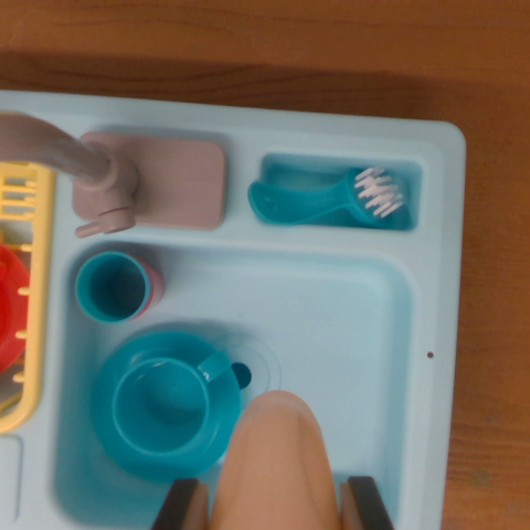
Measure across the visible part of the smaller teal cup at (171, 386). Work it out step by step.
True span ≈ 9.8 cm
Edge pixels: (138, 475), (191, 335)
Apparent span = √((191 - 138)² + (475 - 335)²) = 150 px
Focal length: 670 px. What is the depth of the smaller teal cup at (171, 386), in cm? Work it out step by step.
Depth = focal length · true span / apparent span = 670 · 9.8 / 150 = 43.8 cm
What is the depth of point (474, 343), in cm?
48.3
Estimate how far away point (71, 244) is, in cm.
39.1
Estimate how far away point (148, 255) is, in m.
0.45
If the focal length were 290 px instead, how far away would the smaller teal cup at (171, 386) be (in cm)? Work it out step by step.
Depth = focal length · true span / apparent span = 290 · 9.8 / 150 = 18.9 cm
